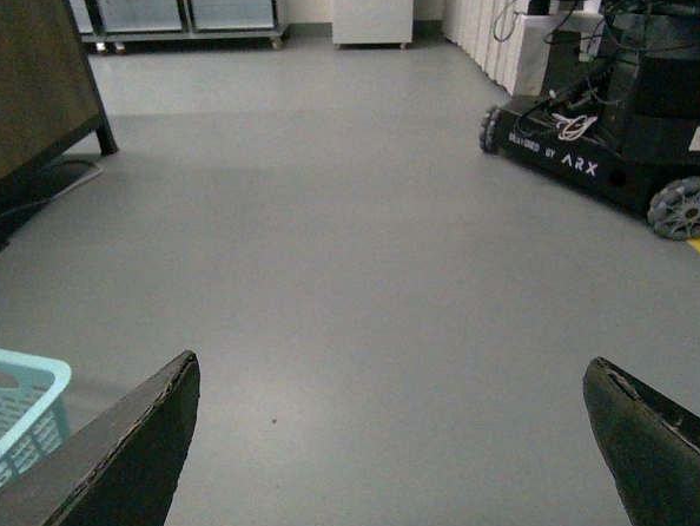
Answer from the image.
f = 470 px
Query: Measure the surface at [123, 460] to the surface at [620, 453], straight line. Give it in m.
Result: 0.087 m
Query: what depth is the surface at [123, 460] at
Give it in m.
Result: 0.071 m
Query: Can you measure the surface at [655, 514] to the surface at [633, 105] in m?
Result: 1.110 m
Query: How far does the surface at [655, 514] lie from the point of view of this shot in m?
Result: 0.079 m
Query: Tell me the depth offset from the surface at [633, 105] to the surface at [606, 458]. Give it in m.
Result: -0.881 m
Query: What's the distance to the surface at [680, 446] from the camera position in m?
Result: 0.073 m
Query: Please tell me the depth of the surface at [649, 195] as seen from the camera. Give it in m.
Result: 1.094 m
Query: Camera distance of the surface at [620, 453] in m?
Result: 0.087 m
